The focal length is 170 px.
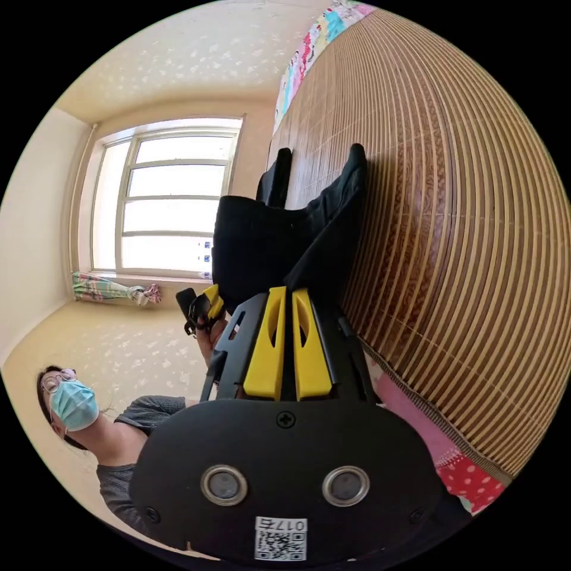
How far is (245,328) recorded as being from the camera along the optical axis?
84 mm

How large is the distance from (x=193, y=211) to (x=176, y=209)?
20.9 cm

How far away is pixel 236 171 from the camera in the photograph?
132.3 cm

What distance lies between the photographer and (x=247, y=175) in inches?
52.83

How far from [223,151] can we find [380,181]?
199.4 centimetres

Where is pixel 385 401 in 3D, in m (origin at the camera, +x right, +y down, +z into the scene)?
(0.093, 0.102, 0.119)

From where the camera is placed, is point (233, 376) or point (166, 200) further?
point (166, 200)

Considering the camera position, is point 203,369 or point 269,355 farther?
point 203,369

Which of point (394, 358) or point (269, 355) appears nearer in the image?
point (269, 355)

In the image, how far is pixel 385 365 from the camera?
12.7cm

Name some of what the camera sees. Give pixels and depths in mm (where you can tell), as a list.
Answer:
- window (166,196)
- dark garment (276,178): 480 mm
- pants (267,238)
- mat (452,208)

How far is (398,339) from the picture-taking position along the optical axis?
11.9 centimetres

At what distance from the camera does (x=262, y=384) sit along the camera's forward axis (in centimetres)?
6.0

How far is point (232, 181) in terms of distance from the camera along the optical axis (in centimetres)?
135.8

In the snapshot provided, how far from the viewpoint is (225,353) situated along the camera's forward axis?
0.073 metres

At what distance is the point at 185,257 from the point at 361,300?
1.941 meters

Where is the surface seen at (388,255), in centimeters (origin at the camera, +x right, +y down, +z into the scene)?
(9.8, -3.4, 13.9)

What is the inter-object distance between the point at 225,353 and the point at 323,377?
0.150ft
